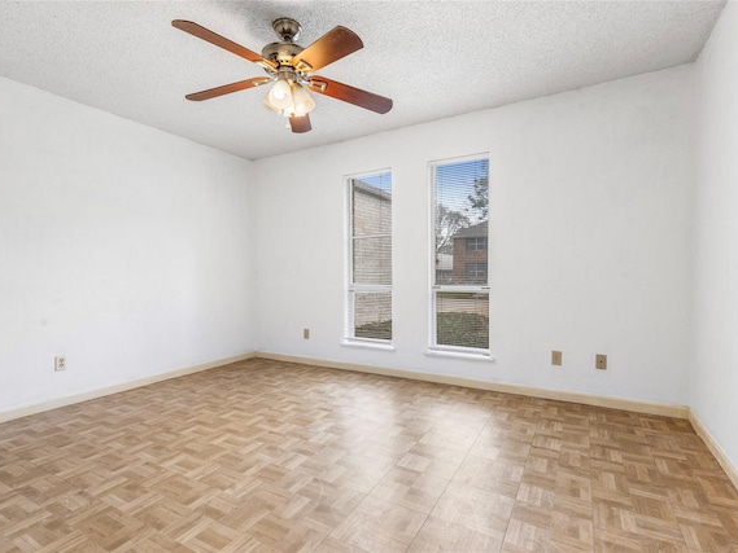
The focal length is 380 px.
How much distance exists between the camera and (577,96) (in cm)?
321

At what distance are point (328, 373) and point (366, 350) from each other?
0.50 metres

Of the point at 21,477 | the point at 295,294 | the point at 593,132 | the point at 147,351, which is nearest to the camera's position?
the point at 21,477

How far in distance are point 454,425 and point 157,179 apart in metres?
3.87

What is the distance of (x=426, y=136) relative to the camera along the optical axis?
3.97 m

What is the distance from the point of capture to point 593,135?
315 cm

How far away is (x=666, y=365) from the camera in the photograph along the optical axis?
9.49 feet

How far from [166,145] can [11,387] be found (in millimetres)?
2662

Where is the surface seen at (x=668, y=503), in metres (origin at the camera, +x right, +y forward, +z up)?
(1.44, 1.80, -1.09)

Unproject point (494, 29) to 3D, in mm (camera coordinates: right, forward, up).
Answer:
(798, 2406, 1567)

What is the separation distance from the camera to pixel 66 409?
10.8ft

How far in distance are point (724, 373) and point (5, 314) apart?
500 cm

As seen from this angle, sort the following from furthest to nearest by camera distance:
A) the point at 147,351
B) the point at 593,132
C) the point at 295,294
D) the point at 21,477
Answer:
the point at 295,294
the point at 147,351
the point at 593,132
the point at 21,477

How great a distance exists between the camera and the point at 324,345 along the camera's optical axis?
4707 mm

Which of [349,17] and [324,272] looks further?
[324,272]

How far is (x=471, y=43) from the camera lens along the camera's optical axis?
2565 millimetres

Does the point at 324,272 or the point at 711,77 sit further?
the point at 324,272

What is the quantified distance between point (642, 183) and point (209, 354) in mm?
4758

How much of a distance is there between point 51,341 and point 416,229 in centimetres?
346

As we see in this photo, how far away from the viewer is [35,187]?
10.8ft

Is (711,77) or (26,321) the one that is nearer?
(711,77)

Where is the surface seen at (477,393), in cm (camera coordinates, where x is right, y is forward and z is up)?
(101, 353, -108)

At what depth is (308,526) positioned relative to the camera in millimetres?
1693
